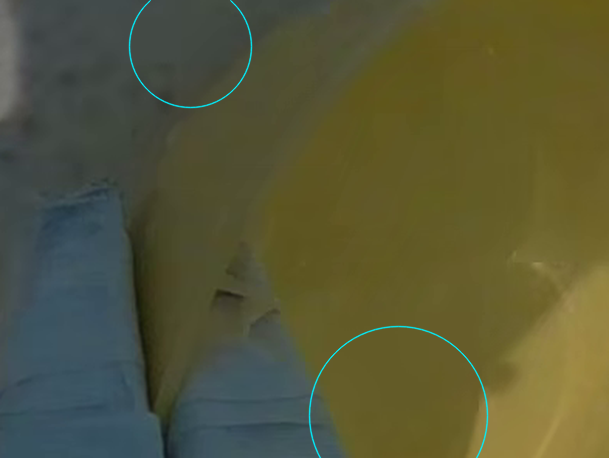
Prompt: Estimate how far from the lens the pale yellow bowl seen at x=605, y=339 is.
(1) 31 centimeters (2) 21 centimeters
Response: 2

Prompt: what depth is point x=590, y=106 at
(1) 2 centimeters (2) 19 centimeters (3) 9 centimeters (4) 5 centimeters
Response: 2

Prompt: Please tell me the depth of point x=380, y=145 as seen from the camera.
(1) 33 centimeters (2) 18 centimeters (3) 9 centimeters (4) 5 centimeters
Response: 2

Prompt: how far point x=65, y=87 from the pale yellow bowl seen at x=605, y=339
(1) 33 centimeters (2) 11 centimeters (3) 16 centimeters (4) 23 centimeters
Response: 2

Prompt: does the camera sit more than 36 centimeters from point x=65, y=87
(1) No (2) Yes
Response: 1

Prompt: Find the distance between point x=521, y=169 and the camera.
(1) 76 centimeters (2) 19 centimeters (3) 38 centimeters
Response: 2

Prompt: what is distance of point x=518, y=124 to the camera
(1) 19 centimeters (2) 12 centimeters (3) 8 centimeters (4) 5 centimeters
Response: 1

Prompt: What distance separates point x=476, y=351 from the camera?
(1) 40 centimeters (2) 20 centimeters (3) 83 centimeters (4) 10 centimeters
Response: 2

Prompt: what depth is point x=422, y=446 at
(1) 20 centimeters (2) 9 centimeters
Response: 1

